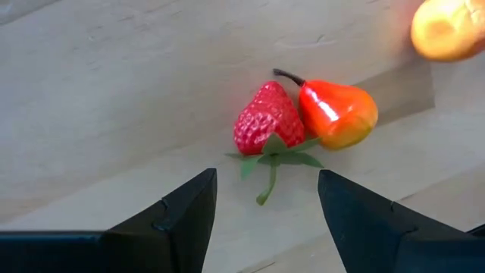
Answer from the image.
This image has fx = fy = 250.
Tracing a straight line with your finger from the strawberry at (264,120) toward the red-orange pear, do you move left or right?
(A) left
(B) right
B
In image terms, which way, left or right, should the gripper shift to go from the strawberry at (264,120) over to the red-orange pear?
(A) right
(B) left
A
